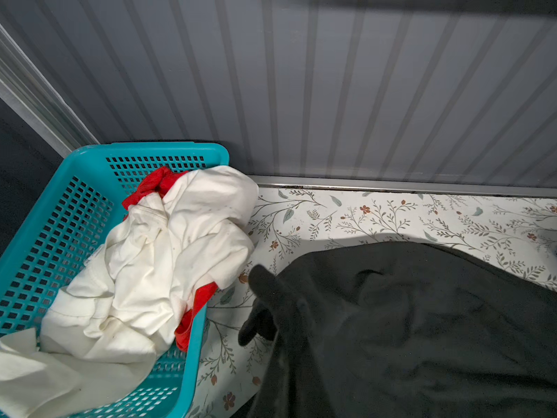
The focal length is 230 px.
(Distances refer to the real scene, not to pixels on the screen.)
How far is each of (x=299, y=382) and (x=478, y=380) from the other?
379 mm

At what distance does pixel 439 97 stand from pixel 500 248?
0.271 metres

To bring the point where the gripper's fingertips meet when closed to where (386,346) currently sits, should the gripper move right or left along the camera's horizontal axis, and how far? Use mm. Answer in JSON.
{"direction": "right", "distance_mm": 149}

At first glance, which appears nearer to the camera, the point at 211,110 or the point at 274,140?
the point at 211,110

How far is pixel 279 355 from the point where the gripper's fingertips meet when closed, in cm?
1.7

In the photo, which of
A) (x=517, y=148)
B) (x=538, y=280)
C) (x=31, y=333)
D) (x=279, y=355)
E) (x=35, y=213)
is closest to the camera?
(x=279, y=355)

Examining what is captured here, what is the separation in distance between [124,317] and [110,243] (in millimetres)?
108

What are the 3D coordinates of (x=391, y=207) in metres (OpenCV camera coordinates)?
(0.221, -0.002, 0.445)

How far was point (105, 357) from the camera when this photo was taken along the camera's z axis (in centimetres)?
30.7

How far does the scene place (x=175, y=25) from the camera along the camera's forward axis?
311 millimetres

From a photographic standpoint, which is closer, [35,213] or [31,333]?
[31,333]

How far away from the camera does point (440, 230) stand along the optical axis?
0.415 metres

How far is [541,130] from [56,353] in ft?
2.585

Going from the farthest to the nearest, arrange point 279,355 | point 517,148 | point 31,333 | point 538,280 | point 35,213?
point 517,148 → point 538,280 → point 35,213 → point 31,333 → point 279,355

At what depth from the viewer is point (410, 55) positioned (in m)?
0.307

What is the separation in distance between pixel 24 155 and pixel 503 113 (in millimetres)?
779

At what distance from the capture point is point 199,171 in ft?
1.124

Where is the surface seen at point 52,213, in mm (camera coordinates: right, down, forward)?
(-326, 5, 357)

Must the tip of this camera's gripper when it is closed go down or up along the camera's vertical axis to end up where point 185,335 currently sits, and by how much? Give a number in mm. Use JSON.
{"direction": "down", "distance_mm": 84}

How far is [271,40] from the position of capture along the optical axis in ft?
1.024

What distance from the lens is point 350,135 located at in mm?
423

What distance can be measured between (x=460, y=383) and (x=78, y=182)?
0.626 metres

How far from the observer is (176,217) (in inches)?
12.18

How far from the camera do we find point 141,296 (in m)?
0.340

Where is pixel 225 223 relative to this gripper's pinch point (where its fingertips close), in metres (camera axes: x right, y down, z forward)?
(-0.066, -0.035, 0.189)

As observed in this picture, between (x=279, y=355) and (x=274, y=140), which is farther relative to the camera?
(x=274, y=140)

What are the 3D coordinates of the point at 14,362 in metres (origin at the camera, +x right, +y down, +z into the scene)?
(-0.280, 0.152, 0.263)
